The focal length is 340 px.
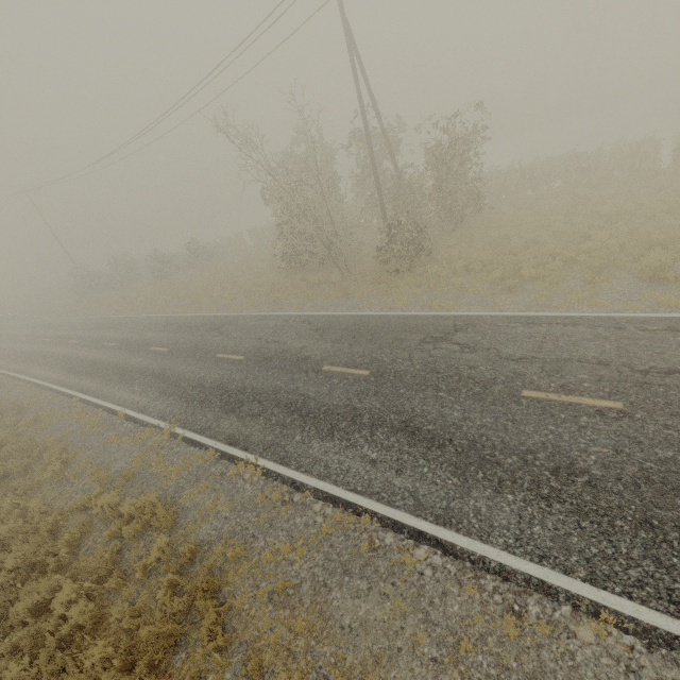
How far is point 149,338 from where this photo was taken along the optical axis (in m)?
19.5

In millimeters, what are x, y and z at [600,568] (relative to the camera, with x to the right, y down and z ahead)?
(3698, 3246, 4820)

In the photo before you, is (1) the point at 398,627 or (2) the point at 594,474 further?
(2) the point at 594,474

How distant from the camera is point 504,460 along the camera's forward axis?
6559mm

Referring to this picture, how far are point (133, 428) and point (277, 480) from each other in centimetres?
727

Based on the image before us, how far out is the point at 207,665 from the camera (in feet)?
17.4

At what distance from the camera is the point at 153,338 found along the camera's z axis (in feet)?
63.1

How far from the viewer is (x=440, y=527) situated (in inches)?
236

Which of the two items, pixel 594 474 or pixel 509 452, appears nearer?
pixel 594 474

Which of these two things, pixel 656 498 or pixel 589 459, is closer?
pixel 656 498

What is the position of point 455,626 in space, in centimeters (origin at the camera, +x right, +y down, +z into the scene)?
(167, 416, 494)

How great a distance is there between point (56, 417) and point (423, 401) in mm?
16308

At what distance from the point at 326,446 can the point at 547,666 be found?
206 inches

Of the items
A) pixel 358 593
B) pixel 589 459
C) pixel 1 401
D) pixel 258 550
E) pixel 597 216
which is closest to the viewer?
pixel 358 593

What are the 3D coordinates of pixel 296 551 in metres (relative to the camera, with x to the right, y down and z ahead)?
(-0.84, 4.12, 6.60)

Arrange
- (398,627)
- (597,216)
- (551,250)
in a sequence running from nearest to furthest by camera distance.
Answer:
(398,627) < (551,250) < (597,216)

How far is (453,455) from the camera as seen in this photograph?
23.0 ft

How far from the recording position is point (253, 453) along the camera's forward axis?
29.7 ft

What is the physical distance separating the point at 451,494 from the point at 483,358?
4.07 m
